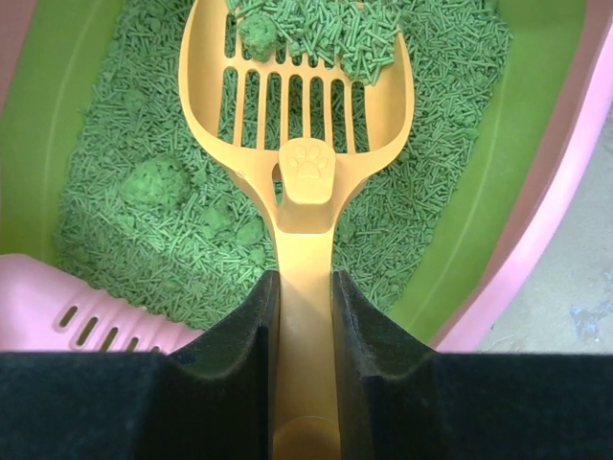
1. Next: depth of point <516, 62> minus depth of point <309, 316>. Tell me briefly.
Around 130 mm, I think.
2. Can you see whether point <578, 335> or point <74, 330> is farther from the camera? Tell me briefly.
Point <578, 335> sits farther back.
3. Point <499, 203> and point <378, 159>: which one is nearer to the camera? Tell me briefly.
I'd say point <378, 159>.
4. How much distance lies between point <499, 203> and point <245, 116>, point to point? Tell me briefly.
Estimated: 152 mm.
